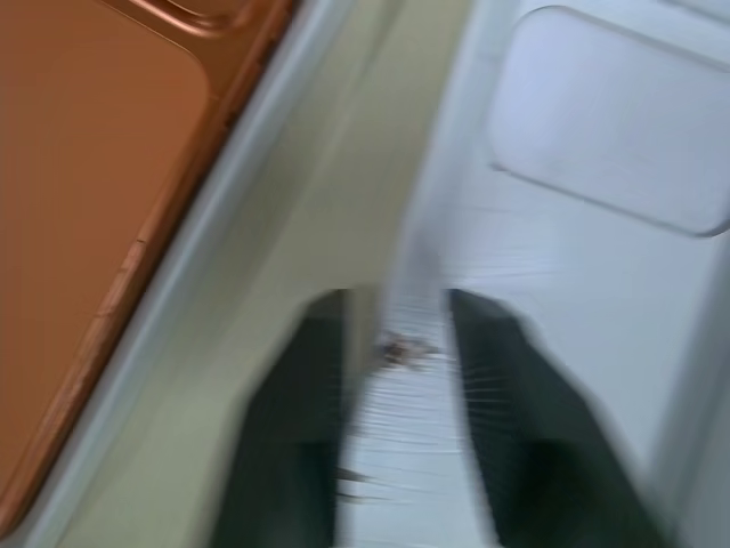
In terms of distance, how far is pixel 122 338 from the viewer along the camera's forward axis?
91 mm

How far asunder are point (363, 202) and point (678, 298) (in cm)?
8.6

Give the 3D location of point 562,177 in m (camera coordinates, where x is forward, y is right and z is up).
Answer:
(0.113, 0.052, 0.024)

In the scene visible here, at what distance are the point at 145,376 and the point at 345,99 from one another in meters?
0.08

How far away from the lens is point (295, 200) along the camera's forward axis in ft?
0.35

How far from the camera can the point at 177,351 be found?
4.03 inches

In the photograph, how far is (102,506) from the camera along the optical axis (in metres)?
0.10

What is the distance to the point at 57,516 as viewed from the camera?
97mm

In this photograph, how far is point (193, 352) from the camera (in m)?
0.10

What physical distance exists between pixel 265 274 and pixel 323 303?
0.03 metres

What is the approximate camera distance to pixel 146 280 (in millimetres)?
91

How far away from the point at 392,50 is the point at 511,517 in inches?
4.21

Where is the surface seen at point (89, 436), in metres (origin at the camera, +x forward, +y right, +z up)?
(0.095, -0.058, -0.035)

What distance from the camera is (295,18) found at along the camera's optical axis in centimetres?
10.4

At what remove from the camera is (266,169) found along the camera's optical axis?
0.11 meters

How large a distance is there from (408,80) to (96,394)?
10.3 cm

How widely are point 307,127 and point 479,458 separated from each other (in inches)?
3.34

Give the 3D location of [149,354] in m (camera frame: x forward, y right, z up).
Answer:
(0.099, -0.046, -0.018)
